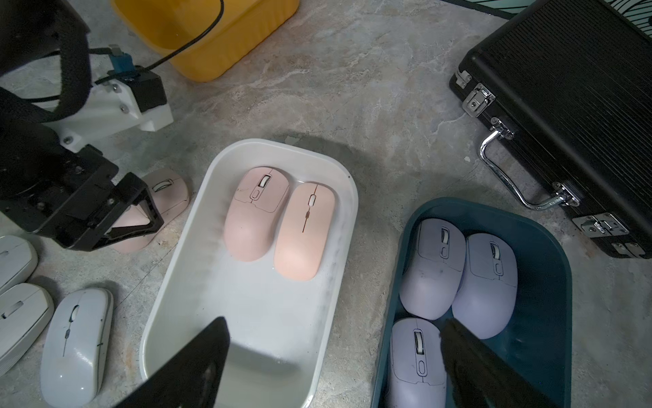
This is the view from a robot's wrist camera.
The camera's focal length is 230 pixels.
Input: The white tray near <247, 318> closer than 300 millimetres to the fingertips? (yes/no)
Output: Yes
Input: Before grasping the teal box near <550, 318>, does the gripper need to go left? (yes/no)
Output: No
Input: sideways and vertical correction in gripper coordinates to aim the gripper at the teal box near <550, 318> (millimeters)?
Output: Right 220 millimetres; down 111 millimetres
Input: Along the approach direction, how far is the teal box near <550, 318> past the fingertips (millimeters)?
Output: 96 millimetres
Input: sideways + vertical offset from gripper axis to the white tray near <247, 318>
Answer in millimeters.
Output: Left 98 millimetres; down 147 millimetres
